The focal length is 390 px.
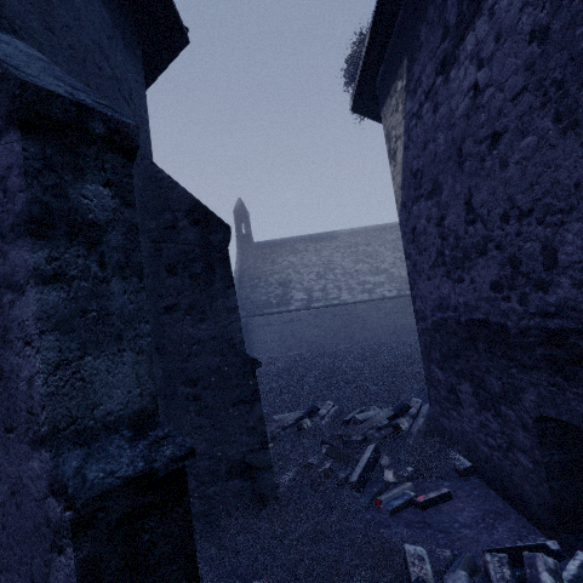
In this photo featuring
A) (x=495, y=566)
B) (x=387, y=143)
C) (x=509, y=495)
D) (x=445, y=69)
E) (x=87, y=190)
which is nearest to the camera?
(x=87, y=190)

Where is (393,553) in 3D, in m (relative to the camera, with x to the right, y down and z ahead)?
(0.93, 2.44, 3.81)

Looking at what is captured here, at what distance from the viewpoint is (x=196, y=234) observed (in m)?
5.10

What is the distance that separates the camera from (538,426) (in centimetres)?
440

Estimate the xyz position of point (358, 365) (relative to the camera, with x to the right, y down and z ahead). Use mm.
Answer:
(2582, 2901, 15723)

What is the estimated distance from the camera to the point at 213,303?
16.8 feet

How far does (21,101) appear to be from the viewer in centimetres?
169

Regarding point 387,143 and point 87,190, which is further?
point 387,143

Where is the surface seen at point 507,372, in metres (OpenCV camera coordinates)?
(2.51, 0.94, 4.77)

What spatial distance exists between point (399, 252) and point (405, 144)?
79.6ft

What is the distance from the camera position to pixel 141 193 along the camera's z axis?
483 centimetres

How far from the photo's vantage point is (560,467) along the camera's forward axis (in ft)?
14.4

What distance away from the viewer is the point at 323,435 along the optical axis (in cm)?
775

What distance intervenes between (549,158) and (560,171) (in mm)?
172

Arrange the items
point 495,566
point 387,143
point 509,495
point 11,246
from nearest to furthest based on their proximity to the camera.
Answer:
point 11,246, point 495,566, point 509,495, point 387,143

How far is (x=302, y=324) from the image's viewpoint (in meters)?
27.0

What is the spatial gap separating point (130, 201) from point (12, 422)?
1.29m

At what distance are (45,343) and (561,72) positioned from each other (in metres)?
4.03

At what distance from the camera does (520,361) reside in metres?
4.45

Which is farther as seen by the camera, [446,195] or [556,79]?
[446,195]

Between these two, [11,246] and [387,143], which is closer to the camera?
[11,246]

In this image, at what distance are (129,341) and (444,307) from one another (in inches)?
210

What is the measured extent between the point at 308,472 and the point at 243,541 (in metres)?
1.44
